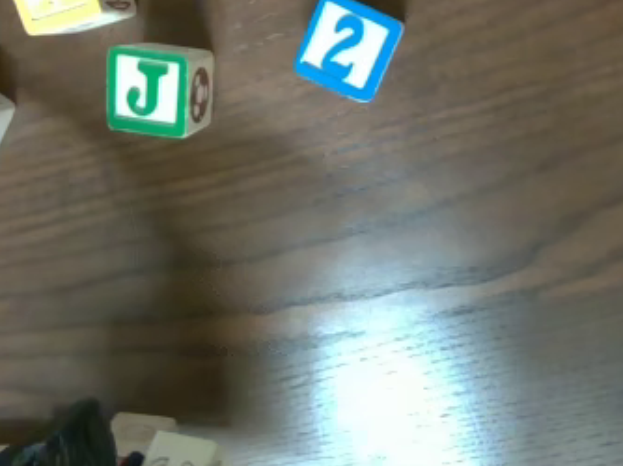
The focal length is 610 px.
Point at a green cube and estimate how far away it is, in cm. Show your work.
Location: (157, 75)
Edge pixels: (157, 134), (162, 45)
Apparent span = sqrt((162 - 157)^2 + (134 - 45)^2) = 89 px
True span ≈ 3.2 cm
Depth = focal length * true span / apparent span = 610 * 3.2 / 89 = 21.9 cm
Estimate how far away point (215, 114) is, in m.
0.248
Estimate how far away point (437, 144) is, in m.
0.244
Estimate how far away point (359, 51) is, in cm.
20.7
